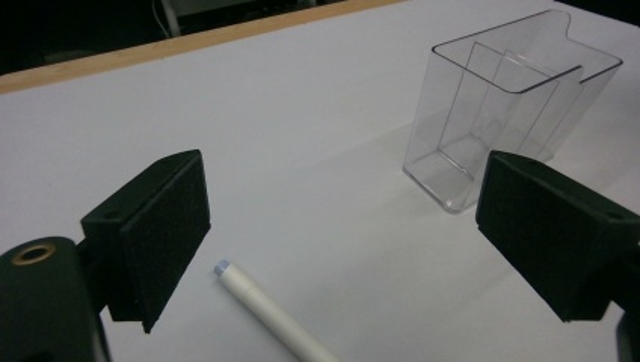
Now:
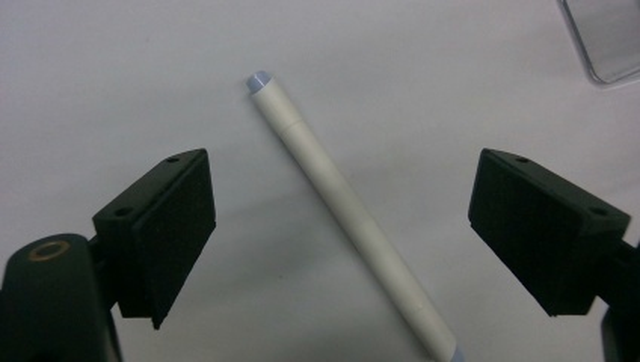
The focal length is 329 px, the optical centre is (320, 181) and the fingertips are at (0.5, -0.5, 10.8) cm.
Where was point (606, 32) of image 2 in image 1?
[446, 184]
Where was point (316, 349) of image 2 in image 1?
out of view
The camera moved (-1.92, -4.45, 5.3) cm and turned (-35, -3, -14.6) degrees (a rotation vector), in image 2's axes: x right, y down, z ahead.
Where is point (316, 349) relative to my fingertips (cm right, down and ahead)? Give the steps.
In image 1: out of view, so can't triangulate
Depth by eye ≈ 14.1 cm
Right of the camera = (x − centre x) × depth ÷ focal length = (316 − 320) × 14.1 ÷ 329 = -0.2 cm
Down from the camera = (y − centre y) × depth ÷ focal length = (349 − 181) × 14.1 ÷ 329 = 7.2 cm
From the fingertips = (right, down, depth) − fingertips = (-0.2, 7.2, 14.1) − (0.5, -0.5, 10.8) = (-0.7, 7.7, 3.3) cm
Between the fingers? no
